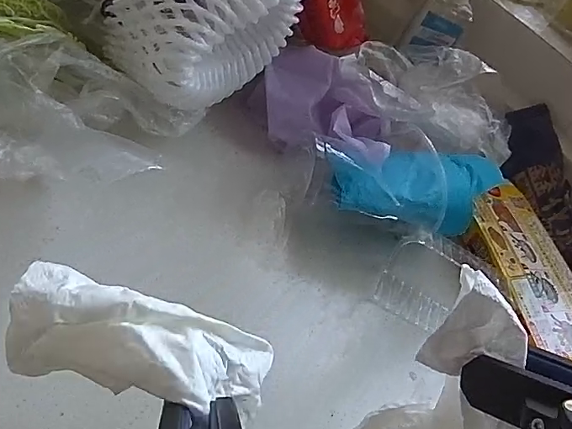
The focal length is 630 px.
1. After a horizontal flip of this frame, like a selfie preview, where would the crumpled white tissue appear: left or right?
Right
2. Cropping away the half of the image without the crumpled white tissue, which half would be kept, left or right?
Left
